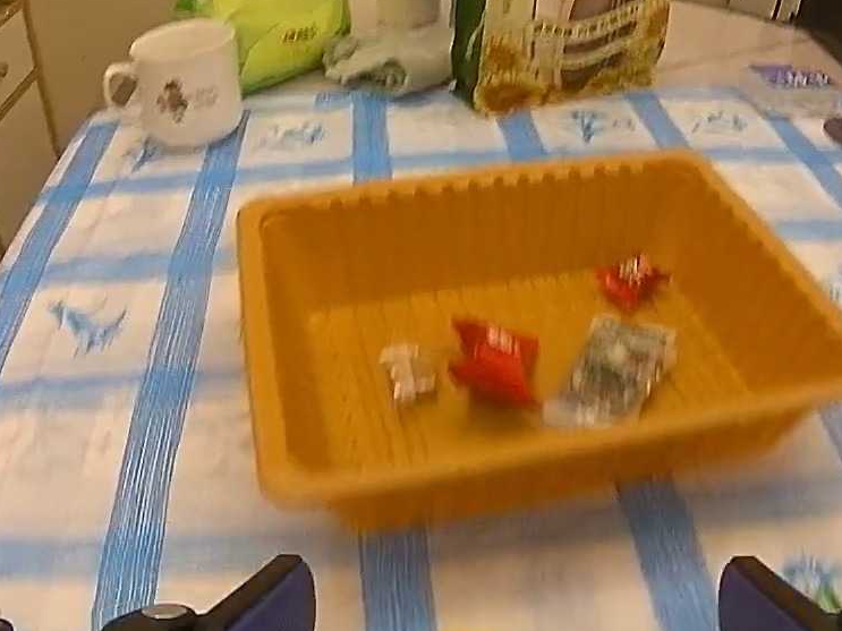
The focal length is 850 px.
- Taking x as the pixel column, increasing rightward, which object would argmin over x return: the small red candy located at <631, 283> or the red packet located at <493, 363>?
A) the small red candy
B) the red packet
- B)
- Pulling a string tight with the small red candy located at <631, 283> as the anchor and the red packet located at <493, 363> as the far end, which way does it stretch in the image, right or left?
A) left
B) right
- A)
